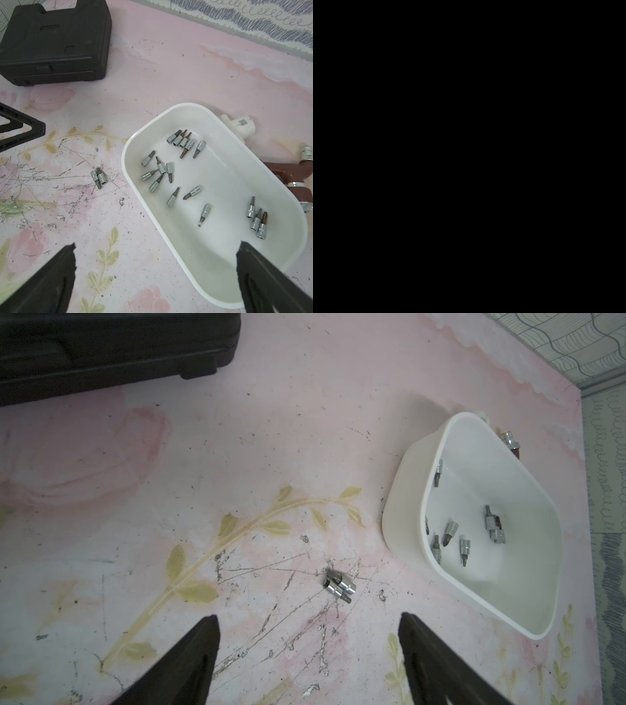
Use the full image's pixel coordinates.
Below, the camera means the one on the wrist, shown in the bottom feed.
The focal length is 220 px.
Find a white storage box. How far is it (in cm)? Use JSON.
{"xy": [402, 504], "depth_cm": 21.6}
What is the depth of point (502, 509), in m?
0.324
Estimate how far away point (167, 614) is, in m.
0.163
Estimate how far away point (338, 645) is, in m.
0.217
